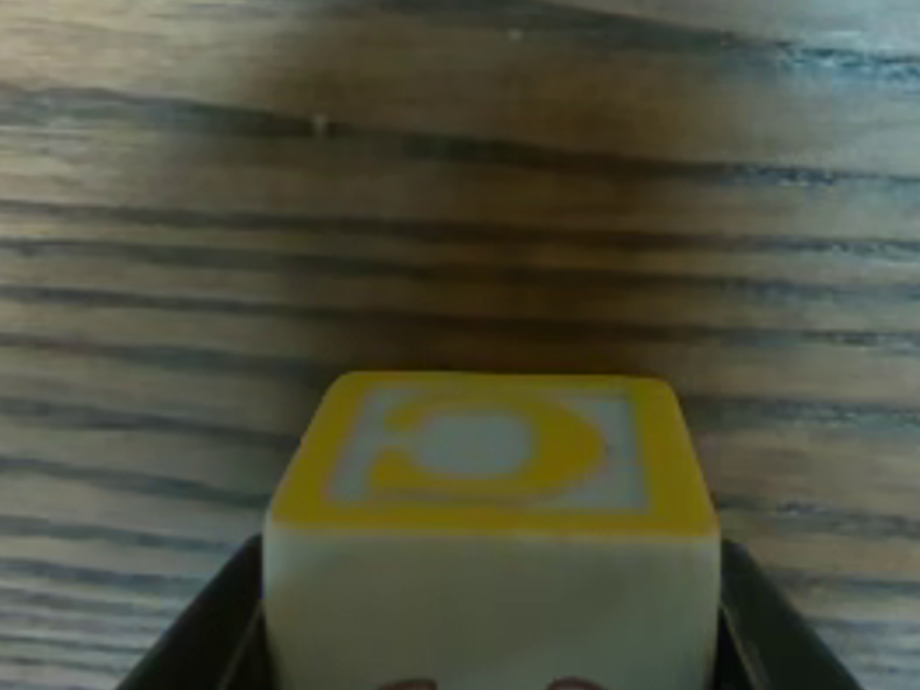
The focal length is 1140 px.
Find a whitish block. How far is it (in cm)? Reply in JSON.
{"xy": [491, 555], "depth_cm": 7.3}
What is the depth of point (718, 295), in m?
0.10
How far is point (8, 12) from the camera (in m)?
0.10
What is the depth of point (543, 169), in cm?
10.2
